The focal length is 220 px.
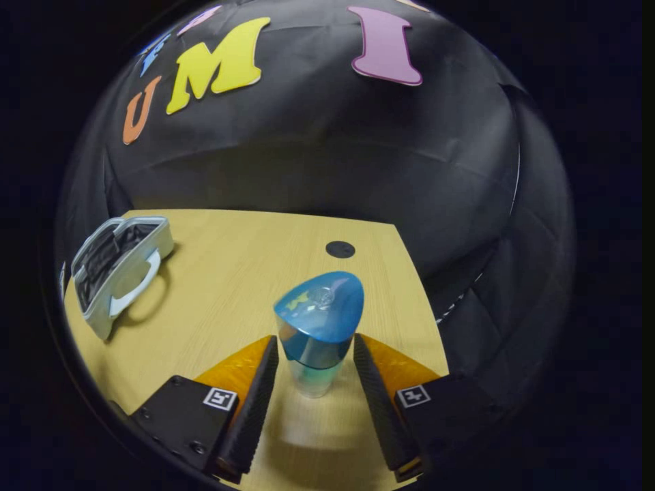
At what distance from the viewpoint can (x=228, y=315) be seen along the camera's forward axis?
0.923ft

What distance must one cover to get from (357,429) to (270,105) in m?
0.698

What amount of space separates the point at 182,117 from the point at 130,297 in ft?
1.903

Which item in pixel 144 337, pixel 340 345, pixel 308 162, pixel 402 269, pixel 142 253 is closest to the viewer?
pixel 340 345

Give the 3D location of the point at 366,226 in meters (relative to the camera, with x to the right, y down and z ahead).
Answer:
(0.097, -0.055, 0.556)

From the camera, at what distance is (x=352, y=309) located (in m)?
0.102

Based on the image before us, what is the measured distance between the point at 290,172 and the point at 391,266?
0.369 metres

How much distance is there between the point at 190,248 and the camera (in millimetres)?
420

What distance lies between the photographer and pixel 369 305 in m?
0.327

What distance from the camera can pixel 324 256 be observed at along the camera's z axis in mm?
429

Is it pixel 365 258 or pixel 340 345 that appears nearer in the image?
pixel 340 345

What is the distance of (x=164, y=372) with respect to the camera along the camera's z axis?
18.0 cm

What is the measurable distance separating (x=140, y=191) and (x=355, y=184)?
71.7 centimetres

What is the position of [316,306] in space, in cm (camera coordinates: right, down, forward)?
(-0.5, 3.2, 10.0)

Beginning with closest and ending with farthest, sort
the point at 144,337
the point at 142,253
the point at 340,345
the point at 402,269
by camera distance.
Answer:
the point at 340,345, the point at 144,337, the point at 142,253, the point at 402,269

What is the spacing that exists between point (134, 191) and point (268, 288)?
0.693 metres

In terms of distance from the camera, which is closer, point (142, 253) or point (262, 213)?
point (142, 253)

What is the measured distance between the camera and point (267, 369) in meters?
0.103

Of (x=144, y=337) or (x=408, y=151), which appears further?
(x=408, y=151)

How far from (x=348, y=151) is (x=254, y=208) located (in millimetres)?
318

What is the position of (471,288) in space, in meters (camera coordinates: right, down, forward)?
(0.570, 0.171, 0.733)

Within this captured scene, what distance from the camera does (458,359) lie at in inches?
27.63

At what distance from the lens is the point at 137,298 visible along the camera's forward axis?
27.6cm
